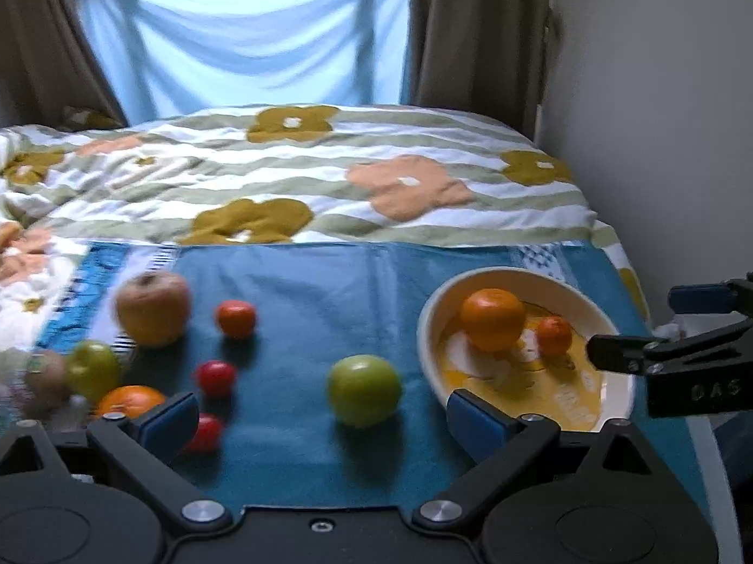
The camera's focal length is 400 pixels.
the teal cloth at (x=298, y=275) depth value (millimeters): 412
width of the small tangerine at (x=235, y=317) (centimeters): 3.7
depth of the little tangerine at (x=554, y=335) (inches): 12.1
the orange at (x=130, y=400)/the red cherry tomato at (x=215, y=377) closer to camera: orange
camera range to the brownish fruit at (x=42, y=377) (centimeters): 28.2
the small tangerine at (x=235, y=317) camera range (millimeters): 339
